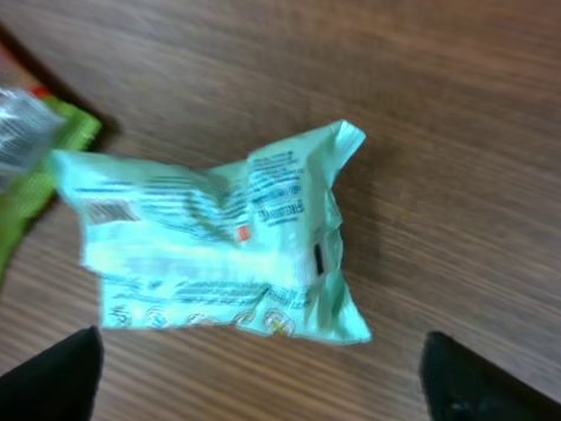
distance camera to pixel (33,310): 207 mm.
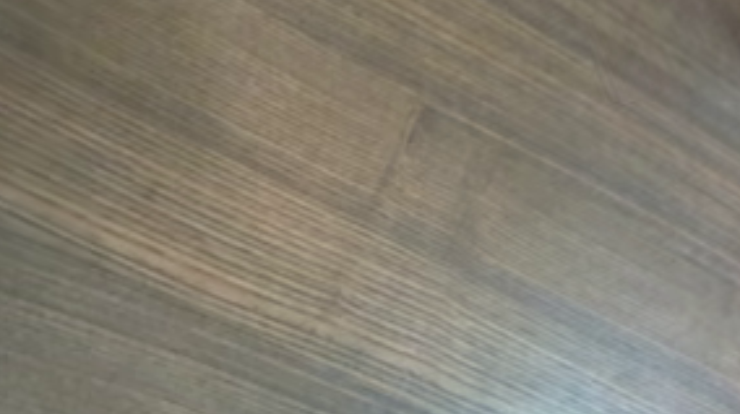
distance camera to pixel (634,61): 360 mm.
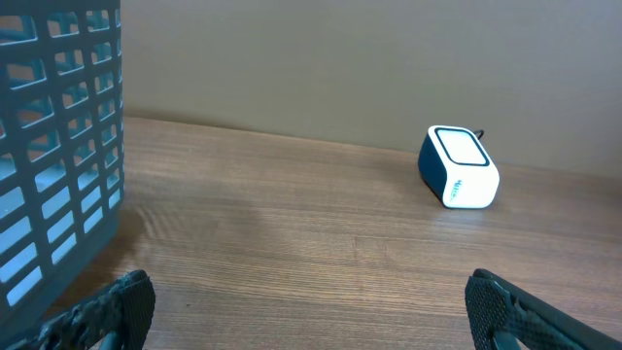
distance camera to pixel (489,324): 84 mm.
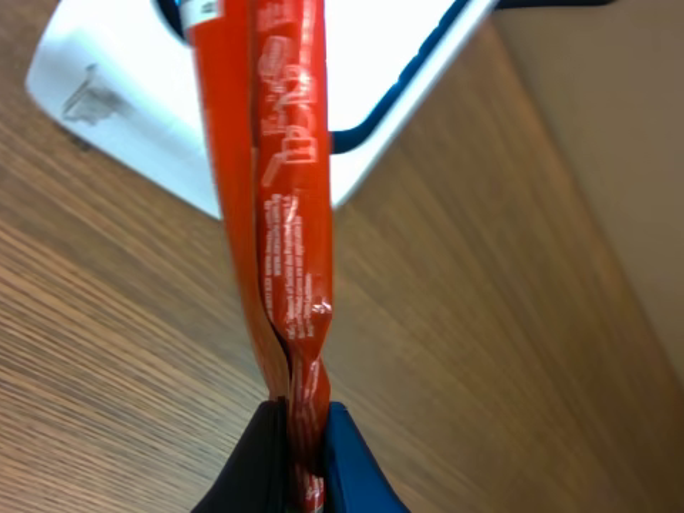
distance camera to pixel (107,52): 97 mm.
